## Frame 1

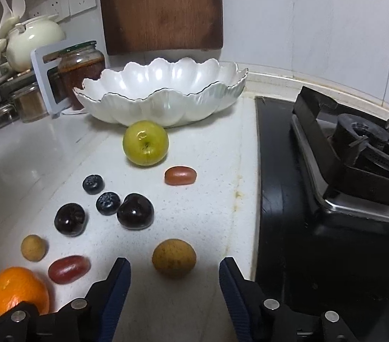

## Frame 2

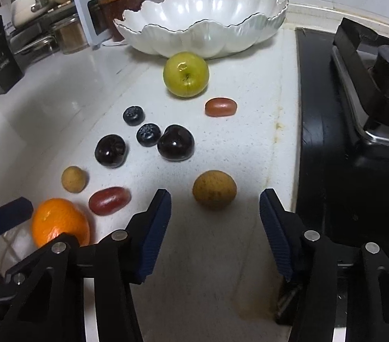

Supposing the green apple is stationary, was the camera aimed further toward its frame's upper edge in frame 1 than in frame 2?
yes
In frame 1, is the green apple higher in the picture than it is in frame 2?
no
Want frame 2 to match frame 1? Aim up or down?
up
